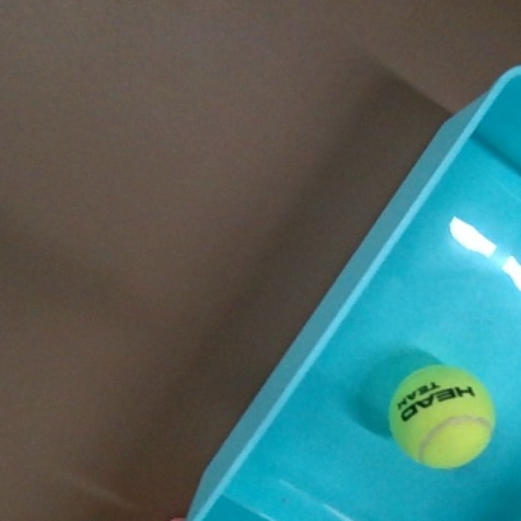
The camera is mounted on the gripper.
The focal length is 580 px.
measured distance the blue bin seen at (330, 319) to the tennis ball seen at (441, 414) = 0.100 m.
the tennis ball seen at (441, 414) real width = 0.063 m.
front-most of the tennis ball seen at (441, 414), the blue bin seen at (330, 319) = The blue bin.
